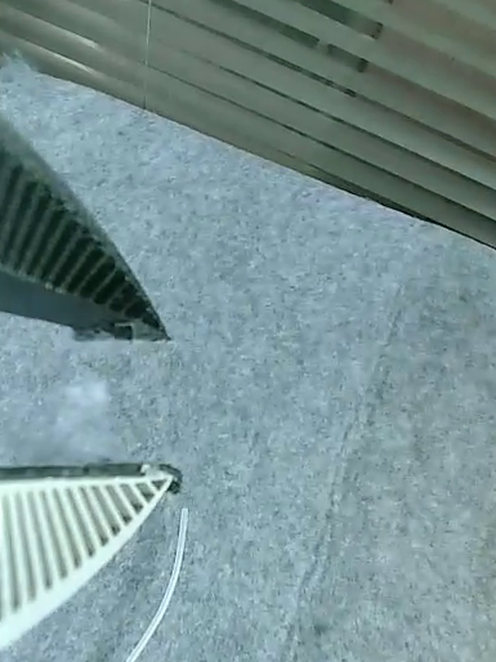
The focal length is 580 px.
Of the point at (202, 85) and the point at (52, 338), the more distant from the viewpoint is the point at (202, 85).
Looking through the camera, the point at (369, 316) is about 13.7 in away.
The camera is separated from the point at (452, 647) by 10.5 in.
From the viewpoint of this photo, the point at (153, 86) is 16.7 in away.
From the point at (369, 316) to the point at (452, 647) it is 7.0 in.
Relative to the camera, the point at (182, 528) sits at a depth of 10.7 in.
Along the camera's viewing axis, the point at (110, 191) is 14.4 in out.
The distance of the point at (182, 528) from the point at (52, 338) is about 4.9 in.
